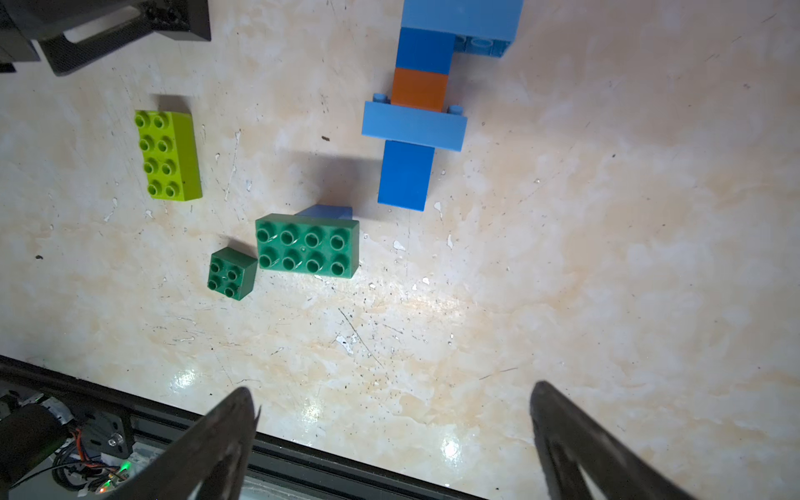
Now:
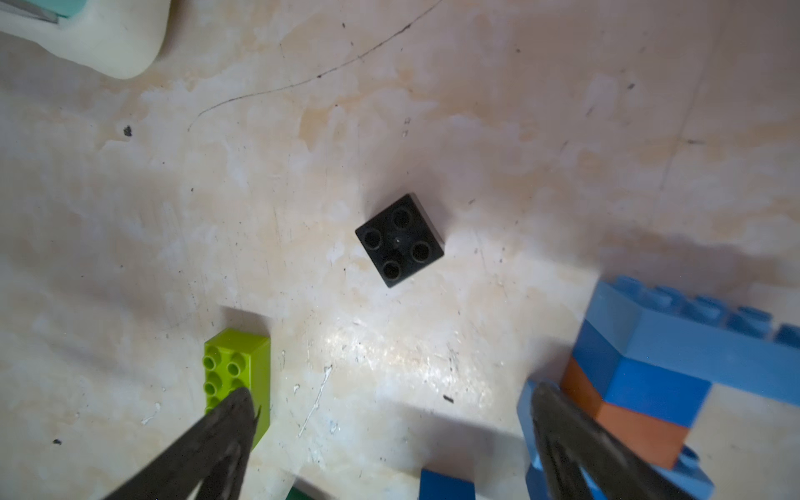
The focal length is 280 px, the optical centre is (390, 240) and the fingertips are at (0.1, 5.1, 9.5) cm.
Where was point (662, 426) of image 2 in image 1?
[432, 77]
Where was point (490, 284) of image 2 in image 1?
[341, 30]
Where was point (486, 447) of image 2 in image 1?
[355, 174]
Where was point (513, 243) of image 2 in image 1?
out of view
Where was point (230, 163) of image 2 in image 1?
out of view
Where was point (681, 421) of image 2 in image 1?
[442, 70]
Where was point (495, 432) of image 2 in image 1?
[359, 160]
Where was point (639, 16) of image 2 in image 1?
out of view
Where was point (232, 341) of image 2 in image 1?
[158, 110]
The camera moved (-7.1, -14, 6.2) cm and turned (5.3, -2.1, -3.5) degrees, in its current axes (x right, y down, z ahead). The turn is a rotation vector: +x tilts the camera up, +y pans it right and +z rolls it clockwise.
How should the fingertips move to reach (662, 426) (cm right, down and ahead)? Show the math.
Match in image 1: (432, 77)
Lens distortion: small, but non-square pixels can throw off triangulation
Depth by eye ≈ 11.0 cm
Right of the camera ≈ 10.7 cm
Down from the camera ≈ 6.8 cm
Offset = (right, down, depth) − fingertips = (10.7, 6.8, 11.0) − (0.1, 5.1, 9.5) = (10.6, 1.7, 1.5) cm
Between the fingers? no
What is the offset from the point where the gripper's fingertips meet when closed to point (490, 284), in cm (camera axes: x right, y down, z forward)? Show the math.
Match in image 1: (341, 30)
Lens distortion: small, but non-square pixels can throw off triangulation
Depth by eye ≈ 14.6 cm
Right of the camera ≈ 5.2 cm
Down from the camera ≈ 2.1 cm
Offset = (right, down, depth) − fingertips = (5.2, 2.1, 14.6) − (0.1, 5.1, 9.5) = (5.1, -3.0, 5.1) cm
Between the fingers? no
